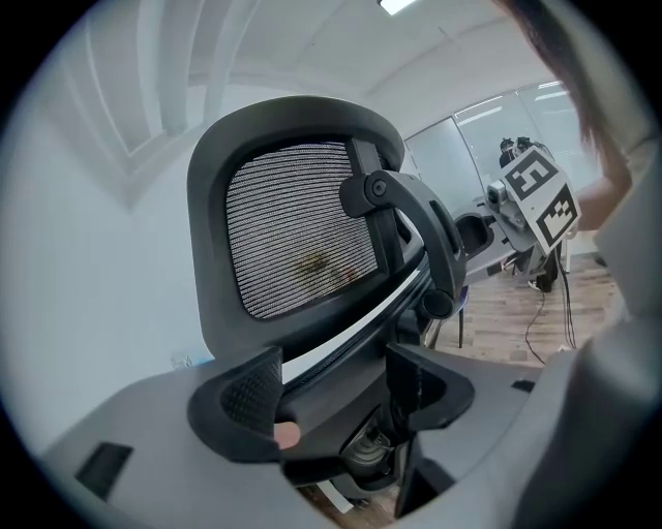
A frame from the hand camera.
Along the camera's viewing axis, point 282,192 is 104 millimetres out.
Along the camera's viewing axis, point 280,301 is 102 millimetres out.
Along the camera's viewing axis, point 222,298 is 87 millimetres out.
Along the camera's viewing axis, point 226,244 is 90 millimetres out.
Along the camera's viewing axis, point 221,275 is 88 millimetres out.
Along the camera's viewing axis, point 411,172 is 2182 millimetres out.
